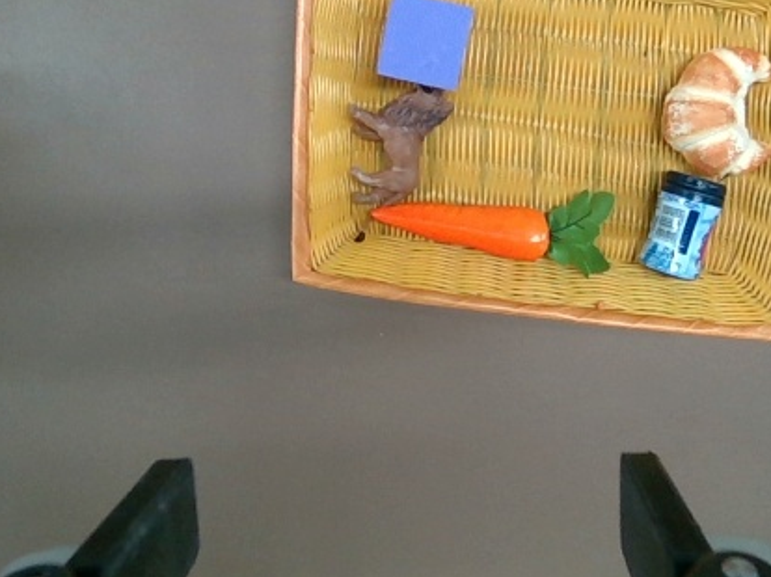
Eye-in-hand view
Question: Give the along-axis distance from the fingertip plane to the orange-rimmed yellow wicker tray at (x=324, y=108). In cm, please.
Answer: 39.7

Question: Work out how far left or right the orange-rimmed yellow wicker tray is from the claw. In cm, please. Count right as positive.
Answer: -8.7

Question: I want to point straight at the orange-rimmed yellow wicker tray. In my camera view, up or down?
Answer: up

